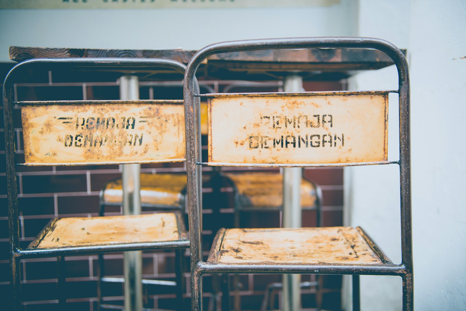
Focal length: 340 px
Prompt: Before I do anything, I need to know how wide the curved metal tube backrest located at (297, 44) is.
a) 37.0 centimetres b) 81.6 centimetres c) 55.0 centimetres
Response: a

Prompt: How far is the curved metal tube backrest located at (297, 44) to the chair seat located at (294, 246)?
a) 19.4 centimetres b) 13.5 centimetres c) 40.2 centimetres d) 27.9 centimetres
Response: c

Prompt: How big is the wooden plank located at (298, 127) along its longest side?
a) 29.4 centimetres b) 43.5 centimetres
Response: a

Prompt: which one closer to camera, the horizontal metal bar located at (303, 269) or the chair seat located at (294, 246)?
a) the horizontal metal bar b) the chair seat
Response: a

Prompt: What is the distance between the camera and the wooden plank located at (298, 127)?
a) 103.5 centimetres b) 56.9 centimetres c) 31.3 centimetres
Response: b

